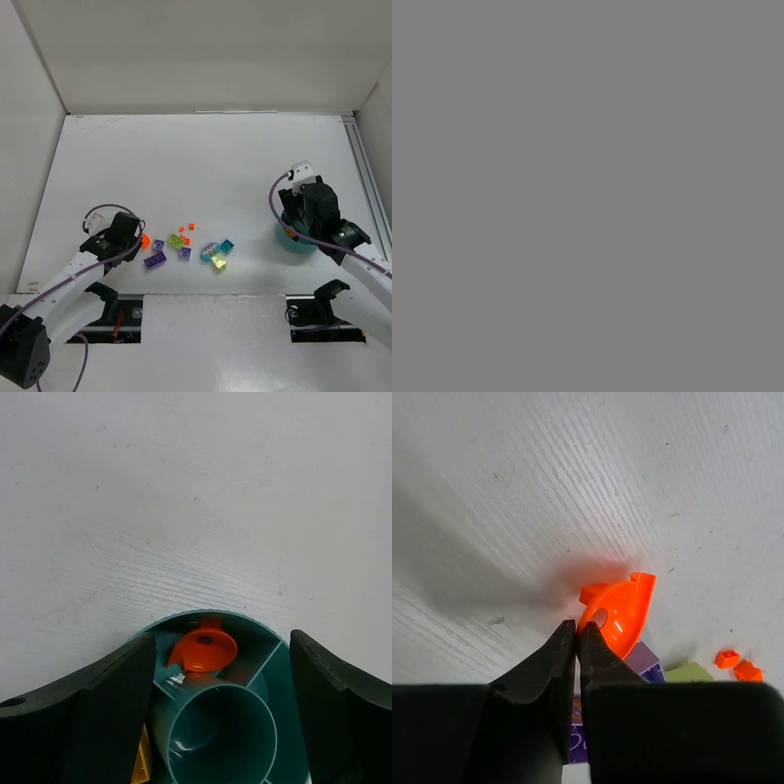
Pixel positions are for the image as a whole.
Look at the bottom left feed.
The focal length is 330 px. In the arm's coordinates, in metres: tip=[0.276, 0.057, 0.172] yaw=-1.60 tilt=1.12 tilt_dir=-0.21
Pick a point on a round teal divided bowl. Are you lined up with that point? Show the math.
Round teal divided bowl: pixel (241, 617)
Spot straight below the gripper: (180, 650)
Gap right in the image ≈ 0.031 m
Gap up in the image ≈ 0.019 m
Image right, in the arm's axes = (cos(yaw), sin(yaw)) = (cos(-1.60), sin(-1.60)) = (-0.029, -1.000)
Image up, in the arm's axes = (-sin(yaw), cos(yaw)) = (1.000, -0.029)
Move = gap right * image right + gap up * image up = 0.031 * (-0.029, -1.000) + 0.019 * (1.000, -0.029) = (0.018, -0.032) m
New position = tip + move = (0.276, 0.057) + (0.018, -0.032) = (0.294, 0.025) m
Length of the move = sqrt(0.018^2 + (-0.032)^2) = 0.037 m
Lined up (within 0.02 m)? 0.037 >= 0.02, so no
